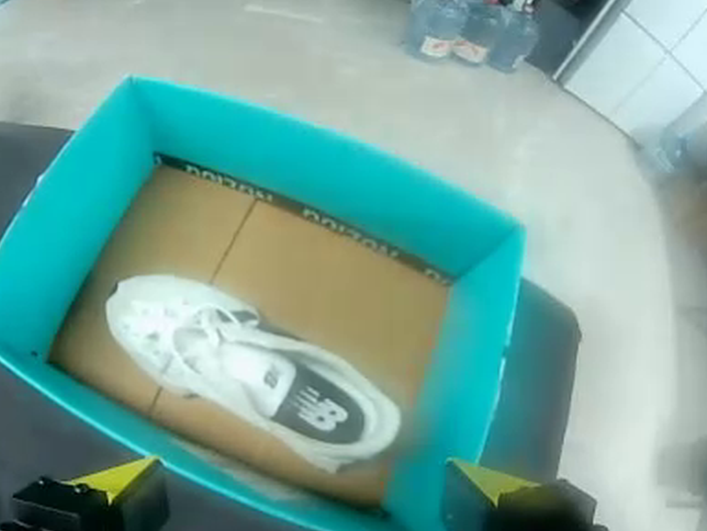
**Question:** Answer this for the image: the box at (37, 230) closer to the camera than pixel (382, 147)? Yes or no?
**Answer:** yes

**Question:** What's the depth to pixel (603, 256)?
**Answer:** Close to 1.631 meters.

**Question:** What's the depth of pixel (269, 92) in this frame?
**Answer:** 1.547 meters, roughly.

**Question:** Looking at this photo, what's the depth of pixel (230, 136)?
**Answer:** 0.359 meters from the camera.

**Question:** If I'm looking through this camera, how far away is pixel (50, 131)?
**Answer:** Somewhere near 0.434 meters.

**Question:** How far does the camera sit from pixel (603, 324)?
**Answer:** Pixel (603, 324) sits about 1.469 meters away.

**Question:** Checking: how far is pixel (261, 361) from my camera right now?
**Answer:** The camera is 0.296 meters from pixel (261, 361).

